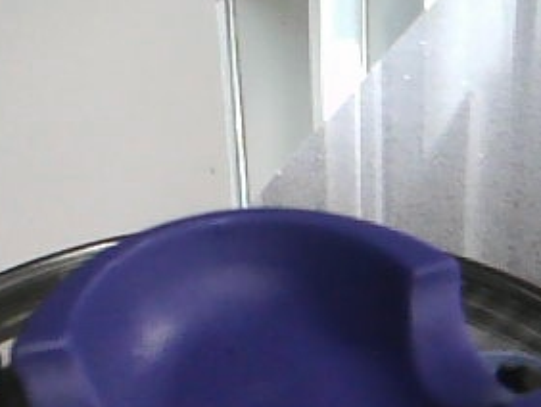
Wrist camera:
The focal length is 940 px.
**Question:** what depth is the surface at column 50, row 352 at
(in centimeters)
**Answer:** 10.9

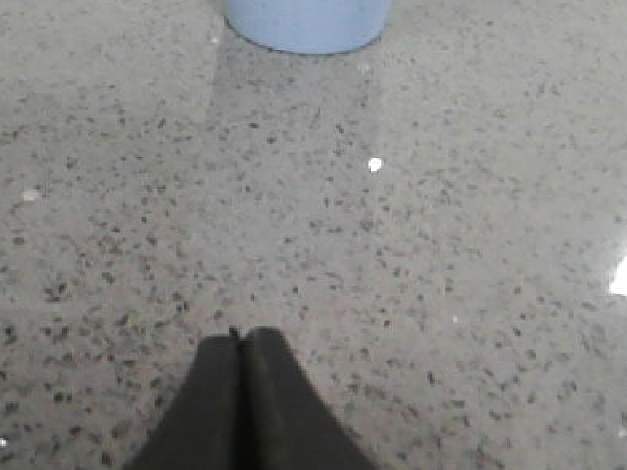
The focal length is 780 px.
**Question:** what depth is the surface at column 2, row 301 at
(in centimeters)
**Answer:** 16.2

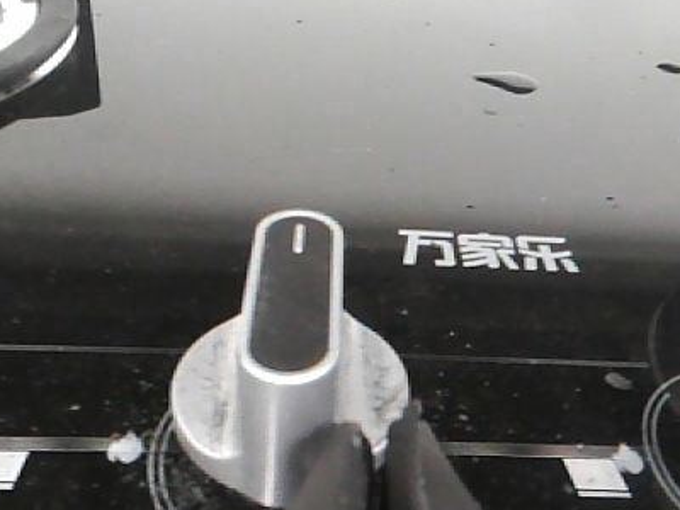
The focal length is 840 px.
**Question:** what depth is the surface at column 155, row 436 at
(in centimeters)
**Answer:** 16.8

